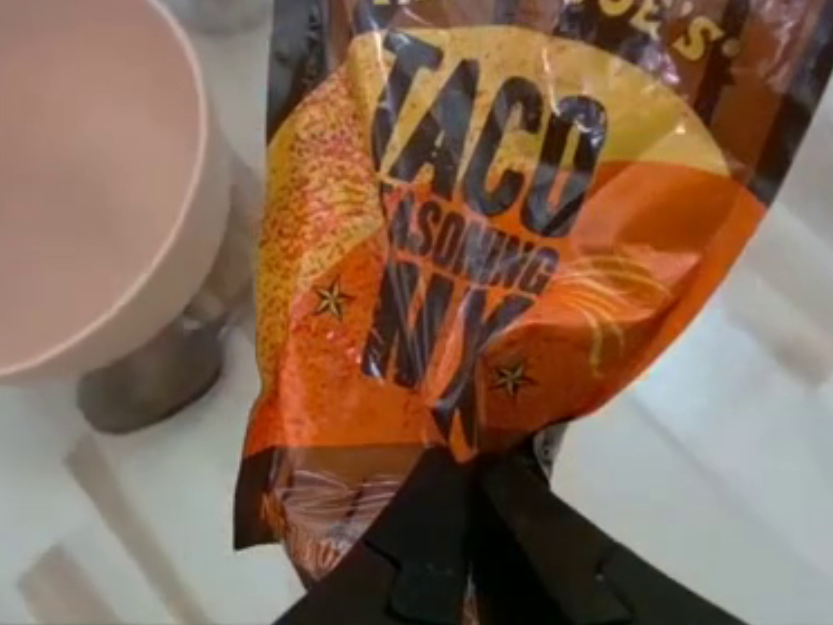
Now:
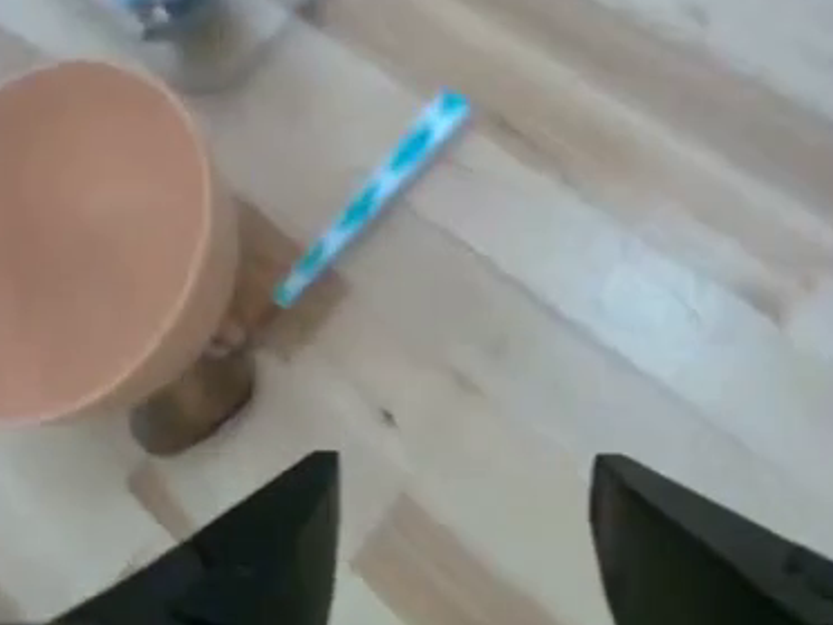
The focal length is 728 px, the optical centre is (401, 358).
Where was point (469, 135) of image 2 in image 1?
hidden
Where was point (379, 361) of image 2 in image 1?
hidden
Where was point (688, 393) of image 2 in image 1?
[704, 449]
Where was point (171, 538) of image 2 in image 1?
[106, 525]
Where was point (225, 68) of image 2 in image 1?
[240, 7]
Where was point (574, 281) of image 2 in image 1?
hidden
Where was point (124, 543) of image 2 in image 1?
[52, 524]
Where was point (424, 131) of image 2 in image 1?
hidden
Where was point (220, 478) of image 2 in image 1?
[171, 465]
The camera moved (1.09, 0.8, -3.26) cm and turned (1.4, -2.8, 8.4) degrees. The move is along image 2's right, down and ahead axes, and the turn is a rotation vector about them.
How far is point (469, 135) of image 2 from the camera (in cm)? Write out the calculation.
Match in image 1: hidden, so can't triangulate
Depth by eye ≈ 32.1 cm
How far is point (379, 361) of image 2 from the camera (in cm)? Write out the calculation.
Match in image 1: hidden, so can't triangulate
Depth by eye ≈ 30.8 cm
